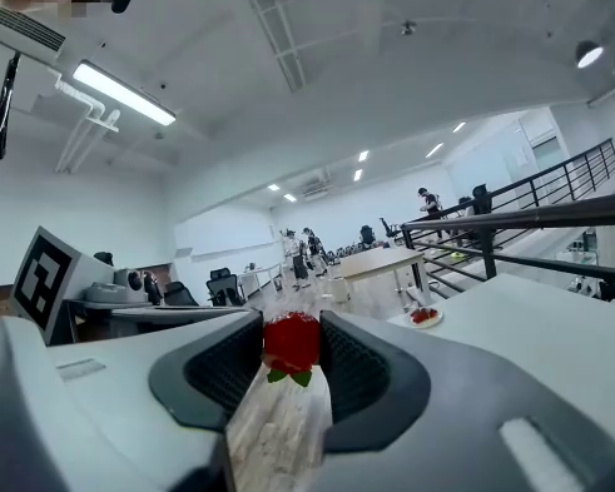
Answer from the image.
distance from camera to point (252, 160) (m) ... 2.65
more remote of point (252, 282) and point (148, 214) ... point (252, 282)
point (286, 220) distance from viewpoint (m) ... 6.25
point (460, 180) depth value (m) ... 5.28
farther target (point (355, 140), point (465, 169)) ... point (465, 169)
point (148, 214)–point (460, 180) distance (m) ... 8.63
line length point (252, 282) to point (355, 140) (m) ... 4.94
Euclidean point (286, 220)–point (252, 160) (m) ... 3.63
